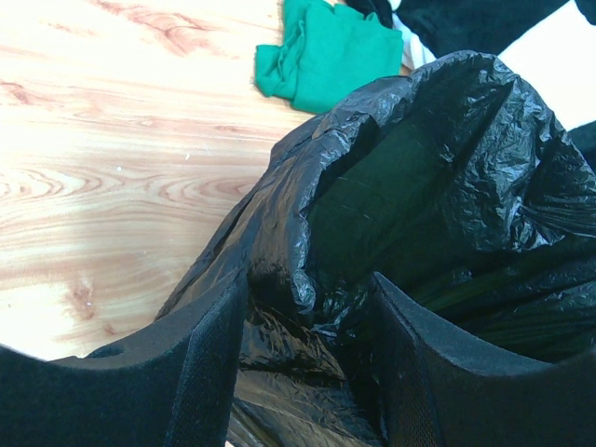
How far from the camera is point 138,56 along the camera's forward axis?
15.73 inches

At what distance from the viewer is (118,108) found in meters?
0.375

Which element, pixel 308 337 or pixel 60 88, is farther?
pixel 60 88

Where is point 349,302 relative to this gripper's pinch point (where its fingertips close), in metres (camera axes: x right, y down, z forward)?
(0.043, 0.050, 0.205)

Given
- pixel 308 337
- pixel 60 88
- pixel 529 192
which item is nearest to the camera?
pixel 308 337

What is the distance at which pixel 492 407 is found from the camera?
4.9 cm

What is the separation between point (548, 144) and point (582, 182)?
3.1cm

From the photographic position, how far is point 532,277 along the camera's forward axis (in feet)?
0.863

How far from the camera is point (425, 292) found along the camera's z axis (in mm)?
312

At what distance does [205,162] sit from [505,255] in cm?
28.1

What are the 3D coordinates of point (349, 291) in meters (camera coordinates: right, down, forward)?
(0.046, 0.059, 0.351)

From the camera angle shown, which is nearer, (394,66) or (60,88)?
(60,88)

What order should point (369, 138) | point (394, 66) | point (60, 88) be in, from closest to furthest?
point (369, 138) < point (60, 88) < point (394, 66)

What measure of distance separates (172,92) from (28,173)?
0.503ft

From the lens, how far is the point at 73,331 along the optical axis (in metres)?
0.307

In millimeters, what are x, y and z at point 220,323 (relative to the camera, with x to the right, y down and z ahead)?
(-20, 26, 104)

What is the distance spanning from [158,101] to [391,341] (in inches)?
14.51

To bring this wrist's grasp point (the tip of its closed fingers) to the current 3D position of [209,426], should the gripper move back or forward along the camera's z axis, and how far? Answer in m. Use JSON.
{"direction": "back", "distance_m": 0.056}

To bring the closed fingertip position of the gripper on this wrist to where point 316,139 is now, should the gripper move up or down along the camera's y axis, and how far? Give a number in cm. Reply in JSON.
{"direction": "up", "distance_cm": 5.0}

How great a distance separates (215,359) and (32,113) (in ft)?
1.101

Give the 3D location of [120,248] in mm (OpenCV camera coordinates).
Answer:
(-149, 21, 341)

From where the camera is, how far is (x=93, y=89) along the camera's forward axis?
0.368 meters

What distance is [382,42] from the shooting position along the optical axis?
1.719 feet

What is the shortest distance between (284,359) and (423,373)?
83 millimetres

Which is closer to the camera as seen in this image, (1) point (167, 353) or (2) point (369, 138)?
(1) point (167, 353)

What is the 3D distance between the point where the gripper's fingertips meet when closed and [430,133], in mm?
145

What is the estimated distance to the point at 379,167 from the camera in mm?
266
